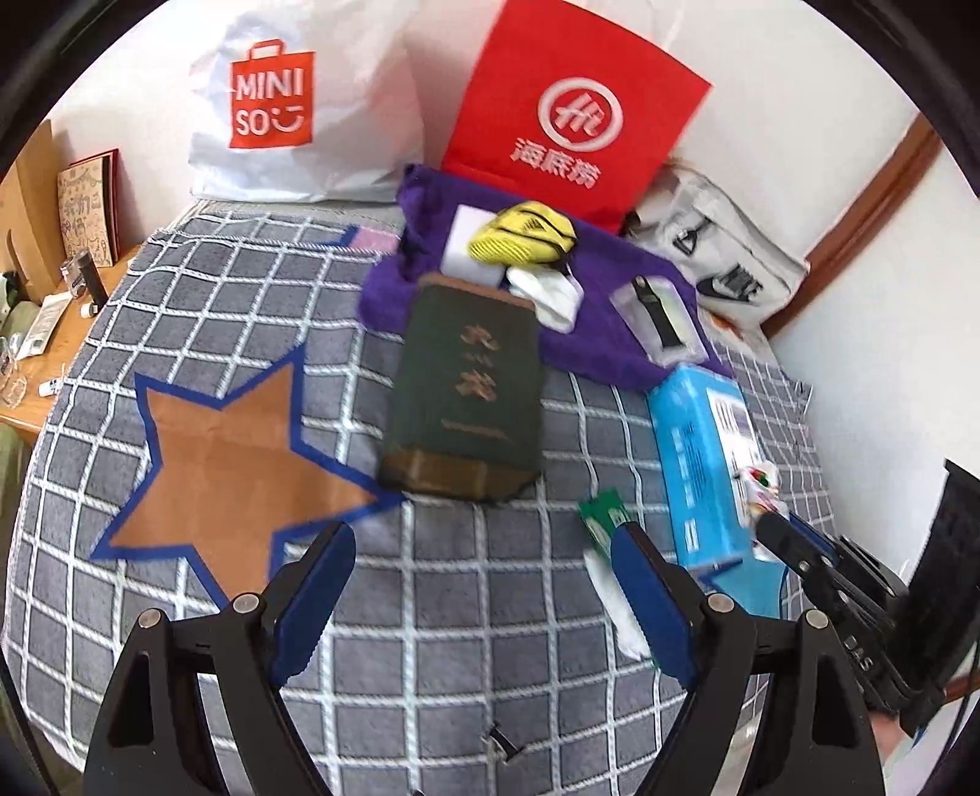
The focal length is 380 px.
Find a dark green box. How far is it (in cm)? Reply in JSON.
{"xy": [466, 392], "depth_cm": 18.2}
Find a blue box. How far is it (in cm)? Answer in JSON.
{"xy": [705, 466], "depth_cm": 24.1}
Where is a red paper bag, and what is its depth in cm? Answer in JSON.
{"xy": [576, 117], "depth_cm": 27.4}
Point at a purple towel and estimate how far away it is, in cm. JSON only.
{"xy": [613, 349], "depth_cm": 28.1}
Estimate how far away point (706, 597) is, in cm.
7.2
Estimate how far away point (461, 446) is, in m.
0.169
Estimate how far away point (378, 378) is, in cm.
23.7
